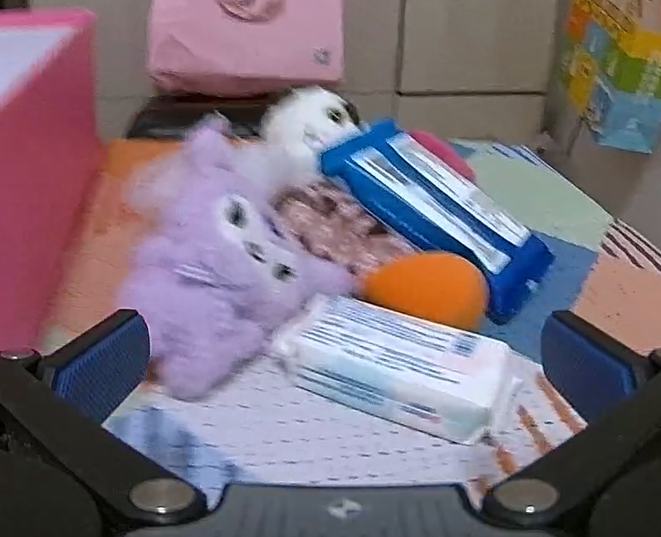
farther from lens, pixel <46, 108> or pixel <622, 487> = pixel <46, 108>
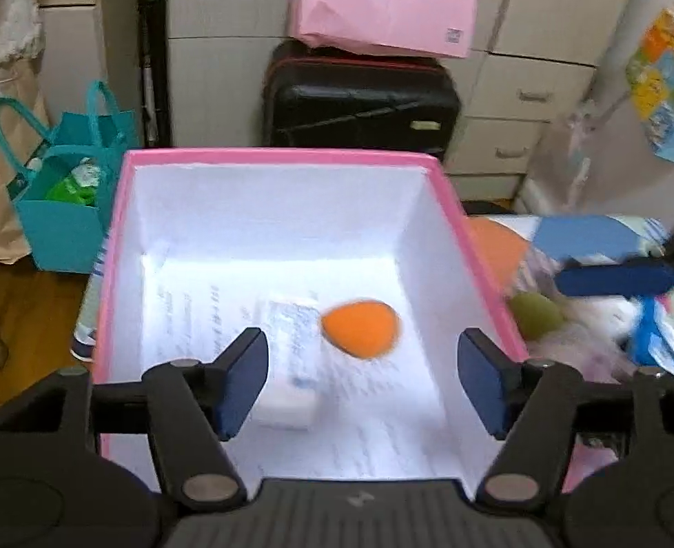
farther from lens, pixel <526, 175> or pixel <481, 56> = pixel <526, 175>
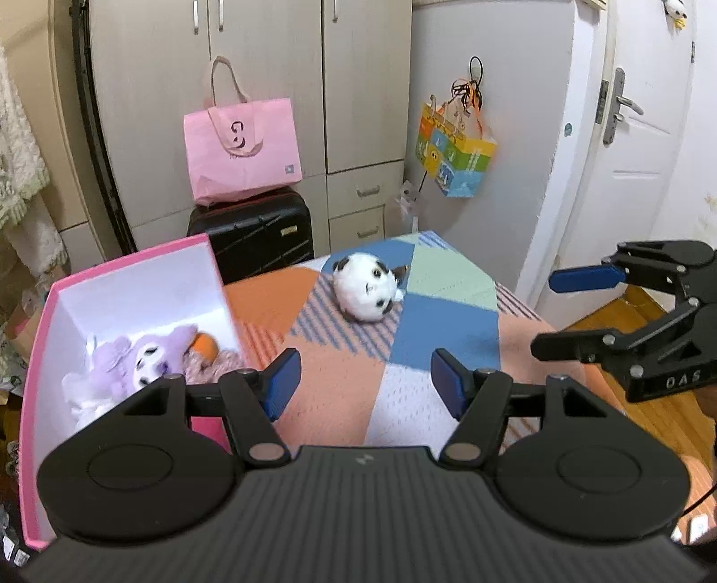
farther from lens, pixel <567, 510> or pixel <173, 359> = pixel <173, 359>
